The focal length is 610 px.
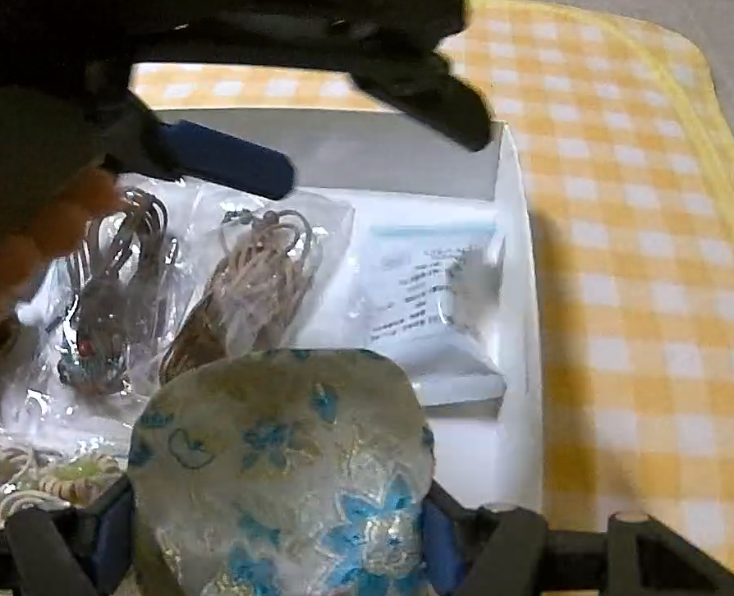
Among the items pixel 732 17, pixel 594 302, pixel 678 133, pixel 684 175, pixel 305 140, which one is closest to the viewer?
pixel 594 302

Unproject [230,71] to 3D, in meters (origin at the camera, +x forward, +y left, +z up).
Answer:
(0.432, 0.099, 0.172)

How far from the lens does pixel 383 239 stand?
0.984 ft

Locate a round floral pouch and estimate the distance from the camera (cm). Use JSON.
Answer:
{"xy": [285, 498], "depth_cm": 11.1}

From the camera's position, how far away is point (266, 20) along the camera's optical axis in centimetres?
11.9

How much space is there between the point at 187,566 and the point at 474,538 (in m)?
0.052

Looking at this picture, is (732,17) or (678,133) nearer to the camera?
(678,133)

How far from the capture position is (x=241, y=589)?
0.100 meters

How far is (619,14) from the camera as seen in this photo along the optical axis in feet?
1.646

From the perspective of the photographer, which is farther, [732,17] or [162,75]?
[732,17]

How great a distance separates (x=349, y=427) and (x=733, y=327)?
24.9 cm

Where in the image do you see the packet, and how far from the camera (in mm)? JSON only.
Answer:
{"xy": [433, 301], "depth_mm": 253}

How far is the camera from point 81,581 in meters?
0.065

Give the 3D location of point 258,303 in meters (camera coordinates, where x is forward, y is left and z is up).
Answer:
(0.262, 0.047, -0.002)

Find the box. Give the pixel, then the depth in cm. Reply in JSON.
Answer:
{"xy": [523, 334], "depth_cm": 22.9}

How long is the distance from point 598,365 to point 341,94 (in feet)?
0.822

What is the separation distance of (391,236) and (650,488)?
0.549ft

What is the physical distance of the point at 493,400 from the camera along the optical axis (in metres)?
0.250

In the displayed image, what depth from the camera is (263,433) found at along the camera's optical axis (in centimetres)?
11.9

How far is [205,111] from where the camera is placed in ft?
1.017
